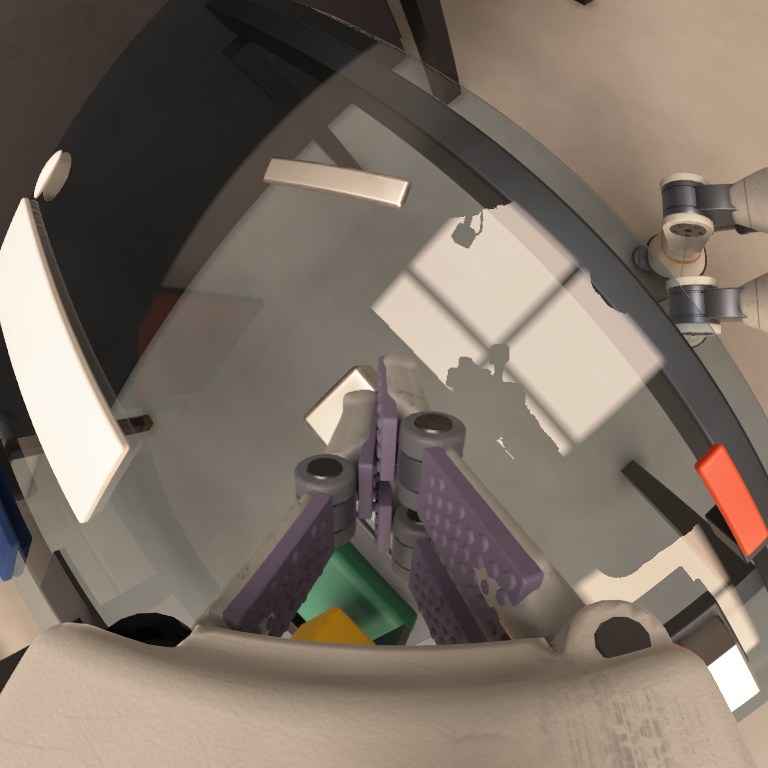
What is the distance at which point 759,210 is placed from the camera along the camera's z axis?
0.352m

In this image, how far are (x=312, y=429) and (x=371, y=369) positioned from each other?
0.053 metres

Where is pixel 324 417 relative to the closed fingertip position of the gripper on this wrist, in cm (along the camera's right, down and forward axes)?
(-3.5, 0.4, 11.4)

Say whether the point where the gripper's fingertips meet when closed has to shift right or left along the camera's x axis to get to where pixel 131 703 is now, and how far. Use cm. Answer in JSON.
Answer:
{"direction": "left", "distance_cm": 2.2}

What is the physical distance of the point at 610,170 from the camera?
83.5 cm

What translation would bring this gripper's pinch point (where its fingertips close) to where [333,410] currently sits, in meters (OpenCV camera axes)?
(-0.029, 0.000, 0.112)

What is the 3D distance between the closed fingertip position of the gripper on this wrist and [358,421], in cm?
1.6

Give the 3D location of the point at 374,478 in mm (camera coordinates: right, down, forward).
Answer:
(-2, 24, 101)

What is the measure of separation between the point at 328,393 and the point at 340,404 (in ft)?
0.034

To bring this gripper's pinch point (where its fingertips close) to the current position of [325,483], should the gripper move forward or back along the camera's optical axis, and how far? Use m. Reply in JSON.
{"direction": "back", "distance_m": 0.043}

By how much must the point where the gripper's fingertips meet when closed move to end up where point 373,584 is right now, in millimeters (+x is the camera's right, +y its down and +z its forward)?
(-6, 134, 144)

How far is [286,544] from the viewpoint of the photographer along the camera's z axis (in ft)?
0.227

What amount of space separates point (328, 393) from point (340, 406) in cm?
1.1

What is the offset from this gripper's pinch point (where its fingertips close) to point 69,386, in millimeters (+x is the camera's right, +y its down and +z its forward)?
(-378, -13, 249)

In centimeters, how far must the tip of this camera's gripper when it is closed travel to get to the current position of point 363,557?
20.1

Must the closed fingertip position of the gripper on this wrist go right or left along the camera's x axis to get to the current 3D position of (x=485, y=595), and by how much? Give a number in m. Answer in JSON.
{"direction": "right", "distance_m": 0.018}

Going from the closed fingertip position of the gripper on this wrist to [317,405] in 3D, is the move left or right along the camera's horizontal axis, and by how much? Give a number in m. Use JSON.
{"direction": "left", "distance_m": 0.039}

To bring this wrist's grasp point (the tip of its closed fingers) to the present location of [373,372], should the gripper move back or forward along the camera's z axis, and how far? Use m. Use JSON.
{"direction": "forward", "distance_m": 0.121}

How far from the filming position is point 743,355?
0.763 meters

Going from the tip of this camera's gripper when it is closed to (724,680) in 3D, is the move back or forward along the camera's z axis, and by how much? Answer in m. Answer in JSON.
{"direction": "forward", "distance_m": 0.030}
